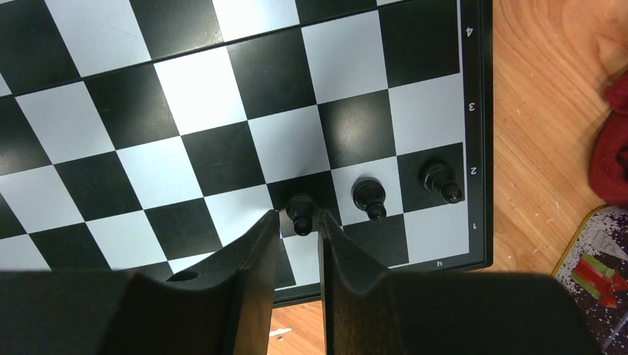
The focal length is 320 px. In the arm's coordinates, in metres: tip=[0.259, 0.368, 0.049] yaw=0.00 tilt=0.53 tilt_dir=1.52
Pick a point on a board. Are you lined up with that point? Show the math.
Board: at (199, 109)
Spot straight below the gripper: (298, 217)
Error right in the picture ~ -0.043 m
Error up in the picture ~ 0.049 m
Picture right, in the arm's axes = (cos(yaw), sin(yaw)) = (cos(0.00), sin(0.00)) = (1.000, 0.000)
Picture up, in the arm's axes = (-sin(yaw), cos(yaw)) = (0.000, 1.000)
Move = error right * picture right + error up * picture up = -0.043 * (1.000, 0.000) + 0.049 * (0.000, 1.000) = (-0.043, 0.049) m
New position = tip + move = (0.259, 0.368) + (-0.043, 0.049) = (0.216, 0.417) m
Length of the move = sqrt((-0.043)**2 + 0.049**2) = 0.065 m
Lined up (within 0.02 m)? 0.065 >= 0.02, so no
